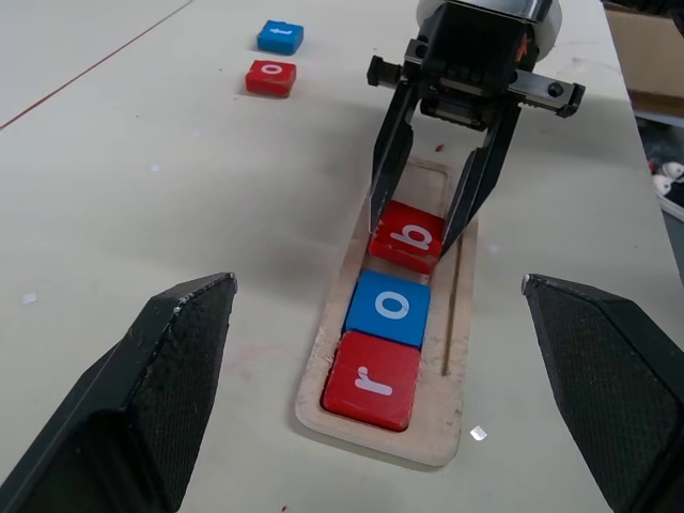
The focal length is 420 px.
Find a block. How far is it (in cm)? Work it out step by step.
Location: (374, 374)
Endpoints: (331, 368), (413, 392)
Apparent size = sqrt((413 - 331)^2 + (392 - 368)^2) = 85 px
Physical size ≈ 3.1 cm
Depth = focal length * physical size / apparent size = 420 * 3.1 / 85 = 15.3 cm
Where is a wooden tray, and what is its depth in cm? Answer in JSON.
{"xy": [429, 442], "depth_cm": 14.6}
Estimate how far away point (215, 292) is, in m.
0.09
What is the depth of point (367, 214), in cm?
22.0
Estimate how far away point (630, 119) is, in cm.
31.3
